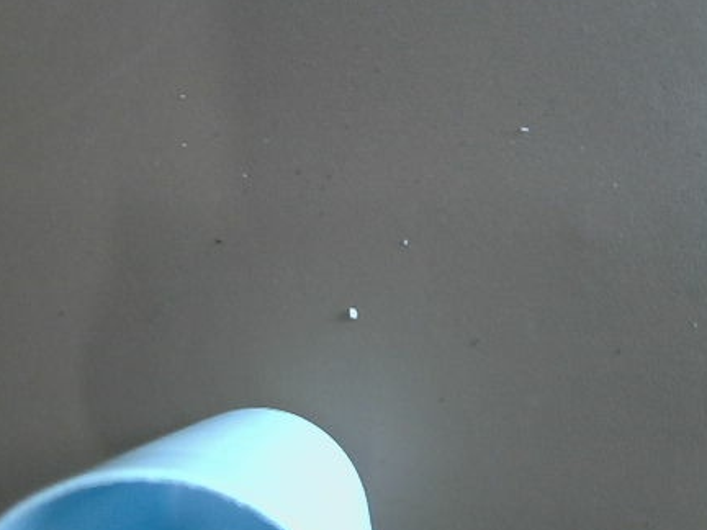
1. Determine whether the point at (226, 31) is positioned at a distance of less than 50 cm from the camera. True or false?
True
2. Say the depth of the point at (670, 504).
Its depth is about 19.9 cm.
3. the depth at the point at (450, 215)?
Around 19.9 cm.
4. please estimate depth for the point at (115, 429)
Depth: 21.2 cm.
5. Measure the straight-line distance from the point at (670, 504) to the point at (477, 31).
I get 13.3 cm.
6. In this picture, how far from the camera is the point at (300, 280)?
The point at (300, 280) sits about 20.4 cm away.
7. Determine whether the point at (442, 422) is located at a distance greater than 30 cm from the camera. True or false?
False
